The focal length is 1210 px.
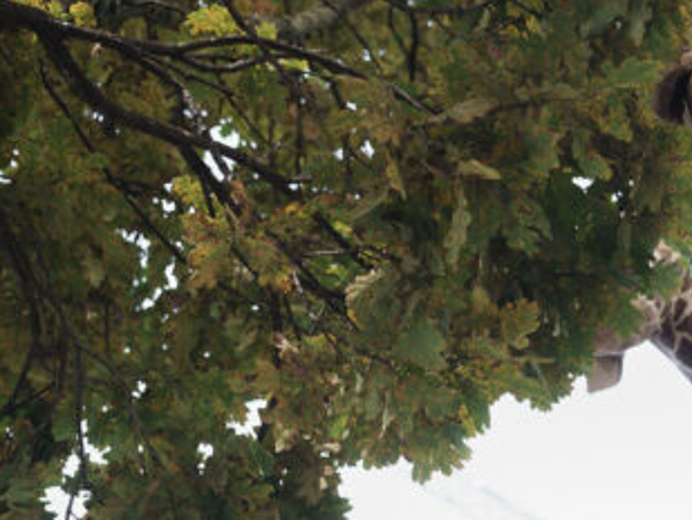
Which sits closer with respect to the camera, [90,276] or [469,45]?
[469,45]

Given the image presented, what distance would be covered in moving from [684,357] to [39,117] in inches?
127

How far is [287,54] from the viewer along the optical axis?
4516 millimetres

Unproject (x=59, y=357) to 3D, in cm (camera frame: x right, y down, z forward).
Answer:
(-121, 41, 538)

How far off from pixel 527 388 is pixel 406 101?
1.22 m

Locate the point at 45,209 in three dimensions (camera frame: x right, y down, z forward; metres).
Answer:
(-1.26, -0.22, 5.37)

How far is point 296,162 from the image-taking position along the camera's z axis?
19.4ft

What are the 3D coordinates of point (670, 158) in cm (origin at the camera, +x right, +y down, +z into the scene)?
(117, -37, 424)

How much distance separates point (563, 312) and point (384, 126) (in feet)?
3.84

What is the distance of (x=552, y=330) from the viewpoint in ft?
14.7

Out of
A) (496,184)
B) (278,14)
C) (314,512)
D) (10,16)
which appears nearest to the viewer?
(496,184)

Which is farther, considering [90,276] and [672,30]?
[90,276]

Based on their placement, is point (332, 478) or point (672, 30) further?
point (332, 478)

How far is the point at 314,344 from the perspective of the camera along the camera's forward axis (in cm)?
441

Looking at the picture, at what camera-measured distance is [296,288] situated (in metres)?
4.67

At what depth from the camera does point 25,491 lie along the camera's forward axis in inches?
196

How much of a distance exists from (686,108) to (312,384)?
168cm

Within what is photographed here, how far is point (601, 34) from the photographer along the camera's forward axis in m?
3.93

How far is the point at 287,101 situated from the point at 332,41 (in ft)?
5.12

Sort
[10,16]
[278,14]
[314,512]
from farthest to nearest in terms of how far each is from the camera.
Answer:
1. [278,14]
2. [314,512]
3. [10,16]

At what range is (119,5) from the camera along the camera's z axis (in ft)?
17.4

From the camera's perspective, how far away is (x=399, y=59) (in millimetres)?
7283

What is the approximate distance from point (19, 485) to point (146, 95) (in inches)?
80.2
